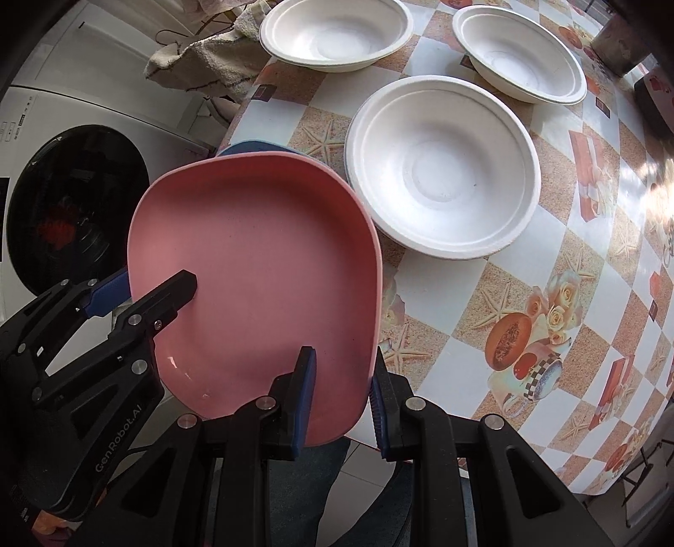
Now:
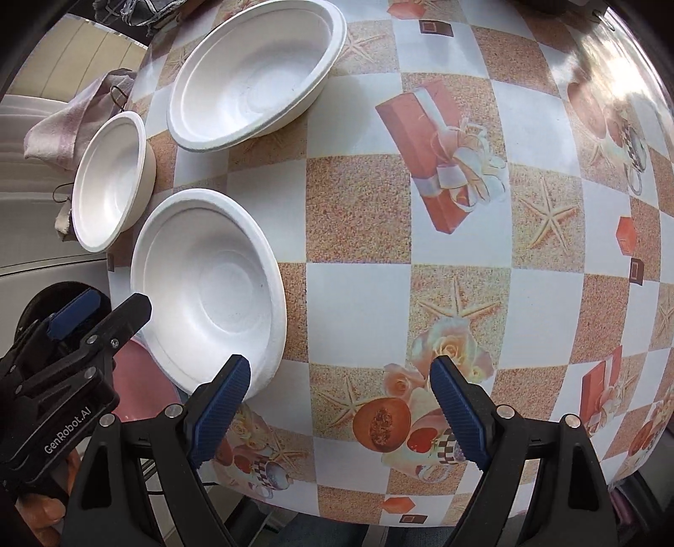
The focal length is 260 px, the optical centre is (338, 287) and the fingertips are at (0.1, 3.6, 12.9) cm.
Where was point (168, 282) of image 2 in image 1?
[388, 132]
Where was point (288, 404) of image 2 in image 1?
[450, 293]
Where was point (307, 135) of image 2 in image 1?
[532, 116]
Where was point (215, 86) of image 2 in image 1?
[479, 35]
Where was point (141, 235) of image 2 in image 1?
[400, 83]
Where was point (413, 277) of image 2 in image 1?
[565, 234]
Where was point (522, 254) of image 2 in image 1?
[611, 256]
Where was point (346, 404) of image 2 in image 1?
[497, 309]
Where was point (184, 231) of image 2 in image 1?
[440, 106]
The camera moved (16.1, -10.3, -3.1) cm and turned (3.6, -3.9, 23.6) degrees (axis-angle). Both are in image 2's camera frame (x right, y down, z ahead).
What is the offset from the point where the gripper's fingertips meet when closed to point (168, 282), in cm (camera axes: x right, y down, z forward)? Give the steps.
Match in image 1: (388, 132)
Lens distortion: too large to triangulate
Estimated depth ~ 17.8 cm
Right of the camera ~ -13.8 cm
Down from the camera ~ -0.4 cm
Offset = (right, down, depth) - fingertips = (-13.8, -0.4, 17.8) - (0.1, 3.6, 12.9) = (-13.9, -4.0, 4.9) cm
Between the fingers? no
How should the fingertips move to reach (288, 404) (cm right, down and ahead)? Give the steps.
Match in image 1: (450, 293)
Lens distortion: too large to triangulate
Estimated depth ~ 18.8 cm
Right of the camera ~ -4.0 cm
Down from the camera ~ 9.3 cm
Offset = (right, down, depth) - fingertips = (-4.0, 9.3, 18.8) - (0.1, 3.6, 12.9) = (-4.1, 5.7, 5.9) cm
Between the fingers? no
